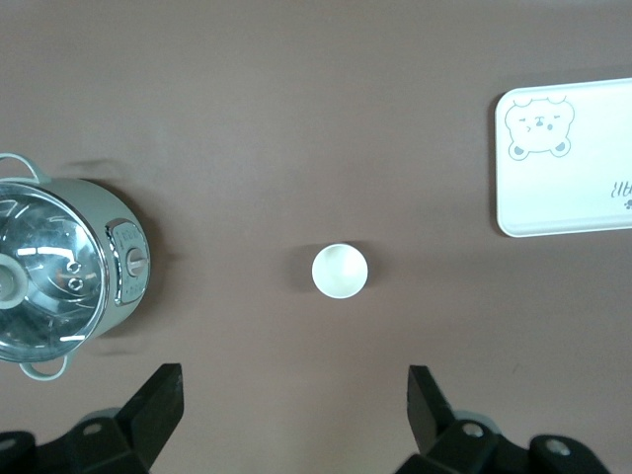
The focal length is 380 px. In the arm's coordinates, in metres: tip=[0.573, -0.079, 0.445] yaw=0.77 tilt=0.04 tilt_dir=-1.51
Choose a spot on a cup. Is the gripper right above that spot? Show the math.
Cup: at (339, 267)
Where the gripper would land: (319, 253)
Gap right in the picture ≈ 0.027 m
Gap up in the picture ≈ -0.019 m
Picture right, in the arm's axes = (cos(yaw), sin(yaw)) = (cos(0.77), sin(0.77)) = (0.718, 0.696)
Picture up, in the arm's axes = (-sin(yaw), cos(yaw)) = (-0.696, 0.718)
Move = gap right * picture right + gap up * picture up = 0.027 * (0.718, 0.696) + (-0.019) * (-0.696, 0.718) = (0.033, 0.005) m
New position = tip + move = (0.573, -0.079) + (0.033, 0.005) = (0.606, -0.074) m
Length of the move = sqrt(0.033^2 + 0.005^2) = 0.033 m
Lined up (within 0.02 m)? 0.033 >= 0.02, so no
